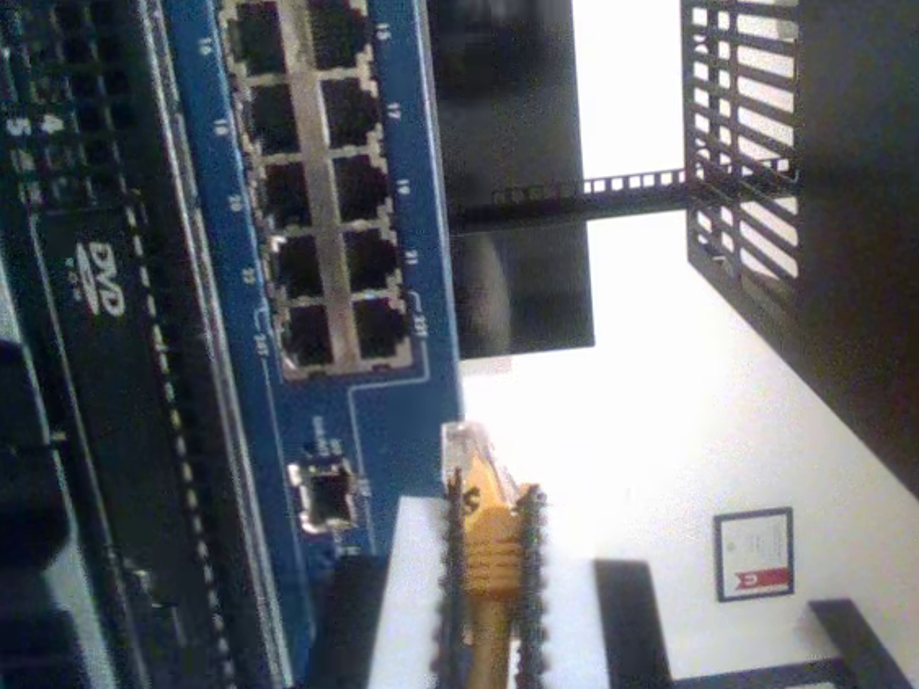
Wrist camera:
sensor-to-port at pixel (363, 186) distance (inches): 8
